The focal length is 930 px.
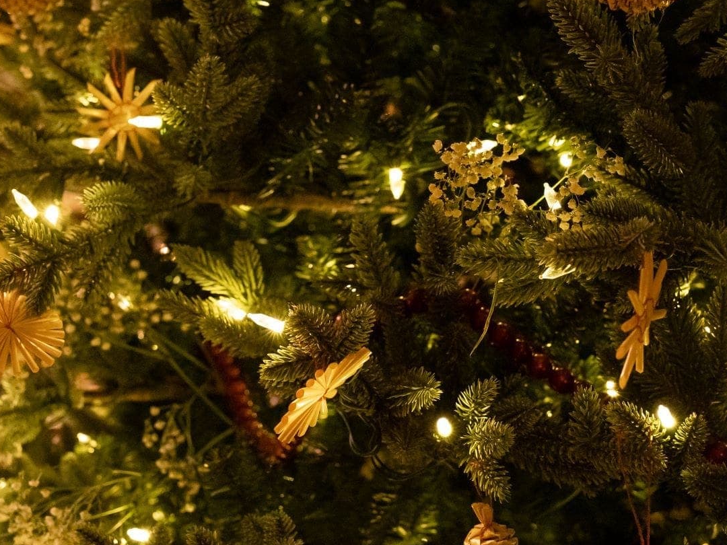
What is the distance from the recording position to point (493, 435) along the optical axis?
700mm

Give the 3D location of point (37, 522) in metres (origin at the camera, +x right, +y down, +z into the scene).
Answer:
(-0.34, 0.27, 1.05)

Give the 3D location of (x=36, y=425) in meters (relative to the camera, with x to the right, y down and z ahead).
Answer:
(-0.38, 0.18, 1.15)

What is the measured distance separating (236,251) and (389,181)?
0.54ft

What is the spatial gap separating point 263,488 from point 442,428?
0.88ft

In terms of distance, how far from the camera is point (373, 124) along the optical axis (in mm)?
934

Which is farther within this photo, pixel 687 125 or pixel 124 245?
pixel 124 245

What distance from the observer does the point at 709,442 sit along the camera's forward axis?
2.32ft

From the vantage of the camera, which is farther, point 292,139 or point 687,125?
point 292,139

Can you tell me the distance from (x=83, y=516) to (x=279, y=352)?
41 cm

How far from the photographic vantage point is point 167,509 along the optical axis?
43.6 inches

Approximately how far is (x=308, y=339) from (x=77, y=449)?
2.01 ft

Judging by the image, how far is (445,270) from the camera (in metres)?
0.77

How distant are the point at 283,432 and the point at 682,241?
33 cm

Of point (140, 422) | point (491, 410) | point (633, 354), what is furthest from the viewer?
point (140, 422)

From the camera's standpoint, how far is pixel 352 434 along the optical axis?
97 cm

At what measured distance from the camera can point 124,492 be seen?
114 cm

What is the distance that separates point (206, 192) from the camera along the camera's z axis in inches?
35.6

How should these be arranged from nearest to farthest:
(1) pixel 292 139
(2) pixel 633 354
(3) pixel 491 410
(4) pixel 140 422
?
1. (2) pixel 633 354
2. (3) pixel 491 410
3. (1) pixel 292 139
4. (4) pixel 140 422

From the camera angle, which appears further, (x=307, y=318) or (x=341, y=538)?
(x=341, y=538)

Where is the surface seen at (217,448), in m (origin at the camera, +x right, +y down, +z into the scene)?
(-0.16, 0.20, 1.08)

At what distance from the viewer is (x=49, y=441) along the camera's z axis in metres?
1.24

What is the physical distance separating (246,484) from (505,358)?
298 millimetres
